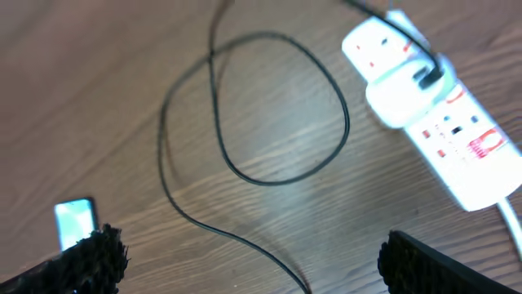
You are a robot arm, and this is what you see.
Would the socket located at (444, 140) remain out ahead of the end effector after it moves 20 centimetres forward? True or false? false
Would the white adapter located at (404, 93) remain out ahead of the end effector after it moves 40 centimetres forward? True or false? false
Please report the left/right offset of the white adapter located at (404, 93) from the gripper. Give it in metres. right: 0.124 metres
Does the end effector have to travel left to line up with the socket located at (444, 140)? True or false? false
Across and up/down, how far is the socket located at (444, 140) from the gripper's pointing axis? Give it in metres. right: 0.173 metres, down: 0.026 metres
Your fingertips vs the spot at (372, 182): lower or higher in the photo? lower
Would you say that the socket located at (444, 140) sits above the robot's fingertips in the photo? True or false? true
